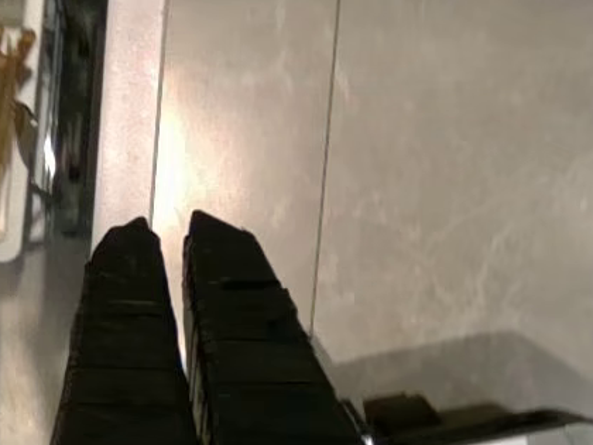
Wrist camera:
(1) Along the viewing direction, how far away is the point at x=544, y=286? Reply in plain English.
Solution: Around 42.6 inches.
(2) Depth estimate for the point at x=448, y=199, please. Reply in plain English.
Solution: 41.3 inches.
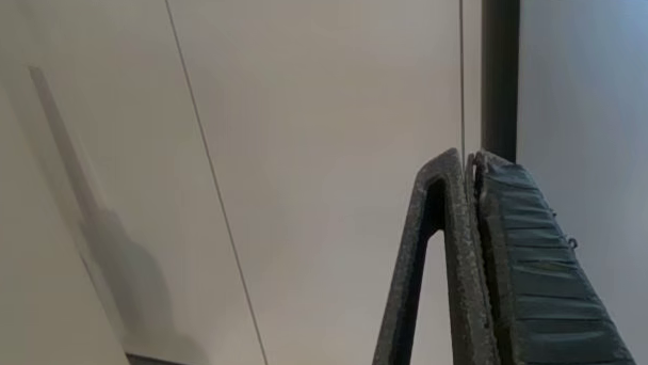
(3) Along the viewing direction, how far away is the point at x=269, y=125? Reply in plain English.
Solution: Around 29.0 inches.
(4) Depth estimate for the point at x=55, y=359, please. Reply in plain English.
Solution: 37.1 inches.
